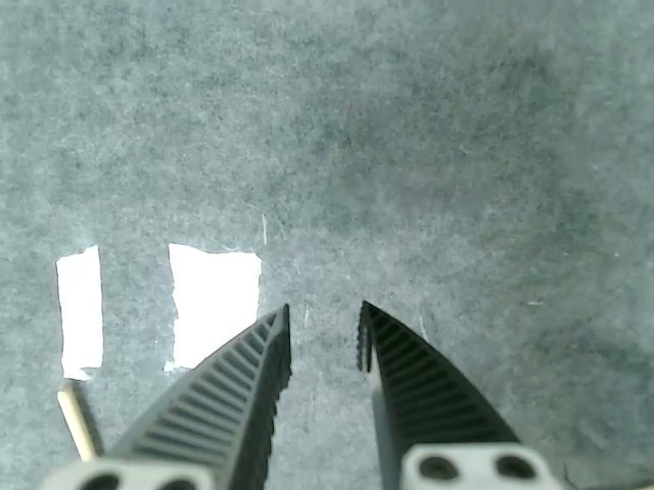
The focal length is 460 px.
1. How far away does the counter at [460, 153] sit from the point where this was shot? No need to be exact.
around 6 inches
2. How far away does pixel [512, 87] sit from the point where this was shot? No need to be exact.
around 6 inches
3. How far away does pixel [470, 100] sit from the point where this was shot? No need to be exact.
around 6 inches
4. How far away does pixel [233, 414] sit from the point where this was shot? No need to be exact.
around 3 inches
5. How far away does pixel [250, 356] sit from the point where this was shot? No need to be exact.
around 4 inches
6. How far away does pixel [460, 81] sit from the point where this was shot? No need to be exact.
around 6 inches
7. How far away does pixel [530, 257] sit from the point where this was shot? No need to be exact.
around 7 inches
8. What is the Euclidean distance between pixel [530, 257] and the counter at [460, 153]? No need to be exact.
around 2 inches
